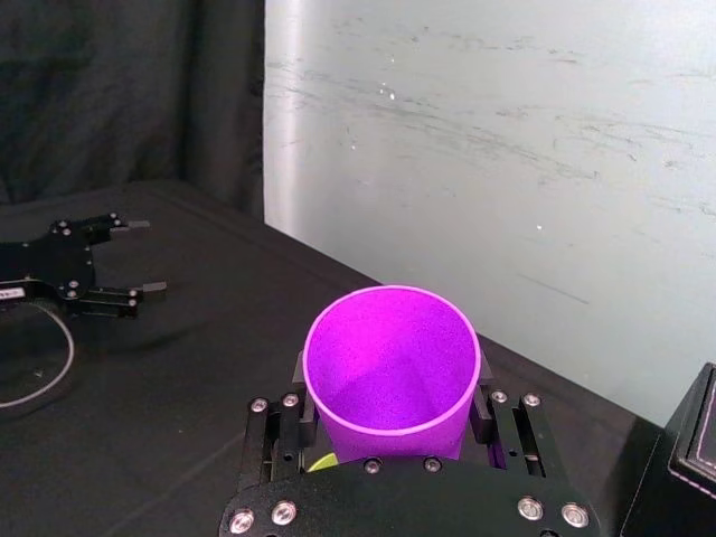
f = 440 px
Tell me the distance from the viewpoint to the dark curtain at pixel (124,101).
[A] 730 millimetres
[B] 1186 millimetres
A

depth of the point at (186,88)
[A] 514 millimetres
[B] 334 millimetres
[C] 791 millimetres
C

Which has more distance from the camera: the point at (144,126) or the point at (632,506)?
[A] the point at (144,126)
[B] the point at (632,506)
A

What depth would a depth sensor at the camera report for the point at (405,56)?
[A] 197 millimetres
[B] 381 millimetres
[C] 734 millimetres
[D] 1417 millimetres
C

